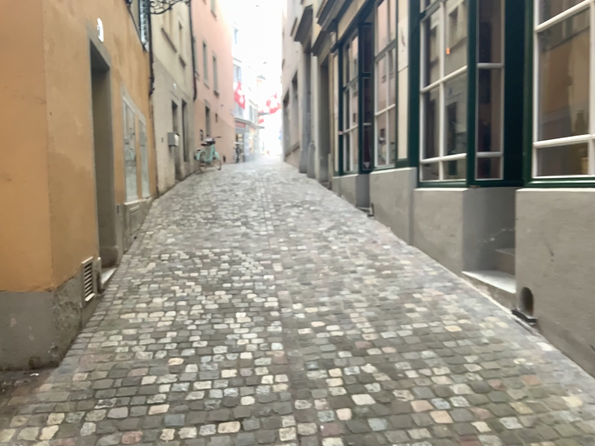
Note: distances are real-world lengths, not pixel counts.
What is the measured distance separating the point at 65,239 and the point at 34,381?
83 cm

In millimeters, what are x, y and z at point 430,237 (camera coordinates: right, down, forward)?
(1364, 136, 4973)

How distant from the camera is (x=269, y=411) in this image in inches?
95.7

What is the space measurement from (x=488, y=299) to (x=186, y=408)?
240cm

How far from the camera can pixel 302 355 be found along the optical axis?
299 centimetres

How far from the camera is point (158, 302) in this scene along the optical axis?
3.95 m

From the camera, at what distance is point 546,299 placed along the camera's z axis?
3.07 meters

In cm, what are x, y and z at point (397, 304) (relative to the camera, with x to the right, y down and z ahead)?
(78, 61, 374)

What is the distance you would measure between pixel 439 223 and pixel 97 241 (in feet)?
9.89

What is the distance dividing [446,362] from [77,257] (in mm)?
2358

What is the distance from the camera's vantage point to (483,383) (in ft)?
8.59

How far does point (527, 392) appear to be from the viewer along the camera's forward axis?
253cm

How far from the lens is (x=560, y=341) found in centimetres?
294

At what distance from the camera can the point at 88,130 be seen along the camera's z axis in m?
3.64

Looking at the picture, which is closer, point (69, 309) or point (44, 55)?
point (44, 55)

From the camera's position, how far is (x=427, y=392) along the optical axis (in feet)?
8.38

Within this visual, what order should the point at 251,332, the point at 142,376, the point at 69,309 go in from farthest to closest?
the point at 251,332
the point at 69,309
the point at 142,376

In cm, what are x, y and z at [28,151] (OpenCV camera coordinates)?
(-148, -40, 280)

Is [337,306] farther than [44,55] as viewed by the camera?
Yes

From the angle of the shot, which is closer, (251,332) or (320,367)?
(320,367)

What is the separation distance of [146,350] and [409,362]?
1.59 metres

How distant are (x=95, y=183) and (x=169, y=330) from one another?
1334 millimetres

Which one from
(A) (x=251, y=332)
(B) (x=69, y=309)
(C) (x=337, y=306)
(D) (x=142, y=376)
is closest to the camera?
(D) (x=142, y=376)
